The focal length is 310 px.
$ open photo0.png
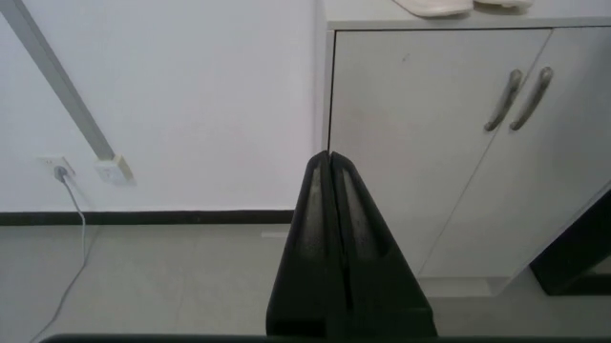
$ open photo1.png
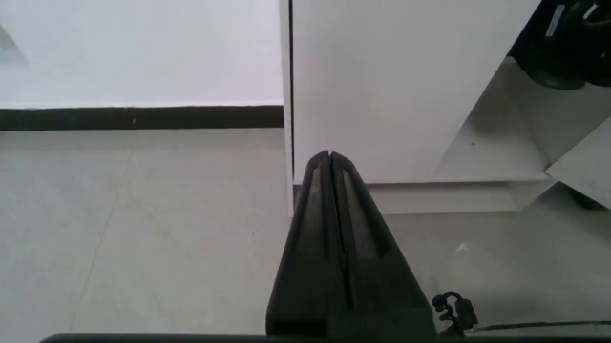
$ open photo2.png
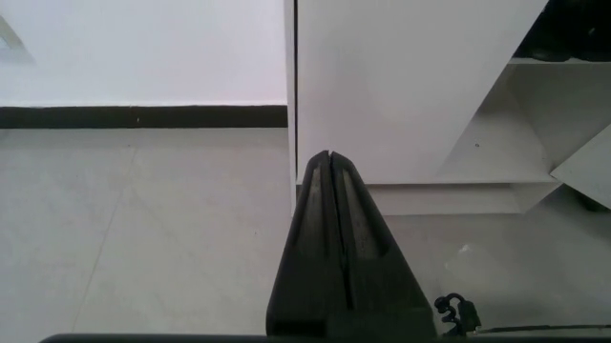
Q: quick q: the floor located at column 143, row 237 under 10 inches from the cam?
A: nope
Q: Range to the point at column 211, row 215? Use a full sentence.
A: By my estimate, the point at column 211, row 215 is 23.2 inches from the camera.
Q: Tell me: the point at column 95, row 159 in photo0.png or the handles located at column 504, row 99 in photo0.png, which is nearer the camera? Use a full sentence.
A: Looking at the point at column 95, row 159 in photo0.png and the handles located at column 504, row 99 in photo0.png, the camera sits closer to the handles located at column 504, row 99 in photo0.png.
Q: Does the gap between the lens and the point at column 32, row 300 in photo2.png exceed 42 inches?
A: nope
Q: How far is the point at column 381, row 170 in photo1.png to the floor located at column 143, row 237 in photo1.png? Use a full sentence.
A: The real-world distance between the point at column 381, row 170 in photo1.png and the floor located at column 143, row 237 in photo1.png is approximately 17.2 inches.
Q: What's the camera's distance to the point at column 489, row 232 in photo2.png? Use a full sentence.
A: Relative to the camera, the point at column 489, row 232 in photo2.png sits at a depth of 23.1 inches.
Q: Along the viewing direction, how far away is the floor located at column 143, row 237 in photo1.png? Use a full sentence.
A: The floor located at column 143, row 237 in photo1.png lies at roughly 22.0 inches from the camera.
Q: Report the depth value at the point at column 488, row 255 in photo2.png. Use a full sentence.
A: The range from the camera to the point at column 488, row 255 in photo2.png is 22.0 inches.
